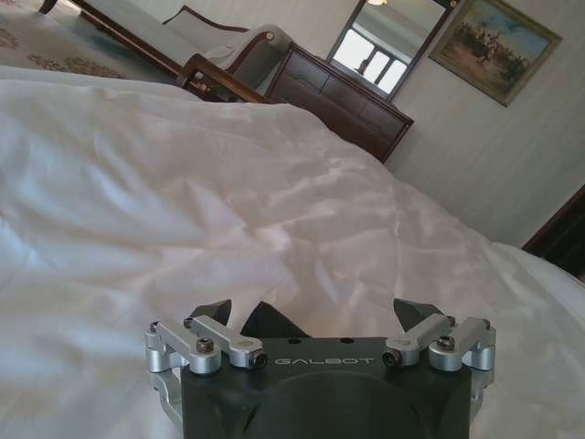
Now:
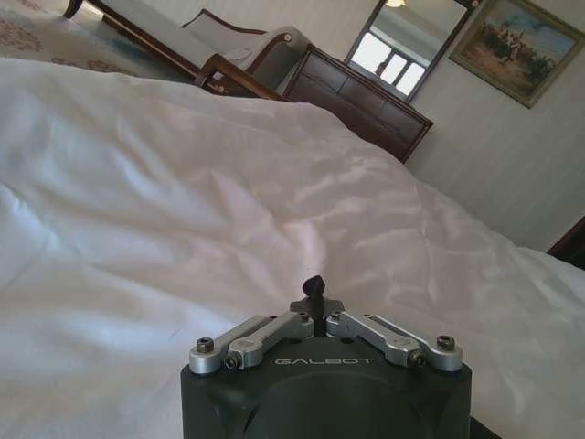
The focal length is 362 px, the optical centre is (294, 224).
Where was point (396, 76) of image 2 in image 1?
[378, 73]
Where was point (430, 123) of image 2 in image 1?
[411, 122]
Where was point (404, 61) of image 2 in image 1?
[387, 58]
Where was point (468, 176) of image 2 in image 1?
[448, 173]
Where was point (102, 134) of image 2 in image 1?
[79, 151]
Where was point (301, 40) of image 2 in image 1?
[283, 39]
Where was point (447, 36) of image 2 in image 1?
[427, 34]
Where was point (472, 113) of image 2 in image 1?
[451, 111]
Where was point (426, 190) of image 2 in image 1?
[403, 189]
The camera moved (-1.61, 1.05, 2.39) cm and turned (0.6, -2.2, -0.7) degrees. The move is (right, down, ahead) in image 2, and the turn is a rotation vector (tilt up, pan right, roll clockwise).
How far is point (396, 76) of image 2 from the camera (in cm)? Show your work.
Same point in image 1: (378, 73)
Lens distortion: small
With the camera's turn undone = (378, 73) rotated by (-0.6, 2.2, 0.7) degrees = (394, 77)
Shift in x = 394 − 396 = -2 px, too small to triangulate
Depth by eye ≈ 312.7 cm
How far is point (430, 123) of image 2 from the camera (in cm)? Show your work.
Same point in image 1: (411, 122)
Lens distortion: small
With the camera's turn undone = (411, 122) rotated by (-0.6, 2.2, 0.7) degrees = (427, 126)
Shift in x = 427 − 430 = -3 px, too small to triangulate
Depth by eye ≈ 276.6 cm
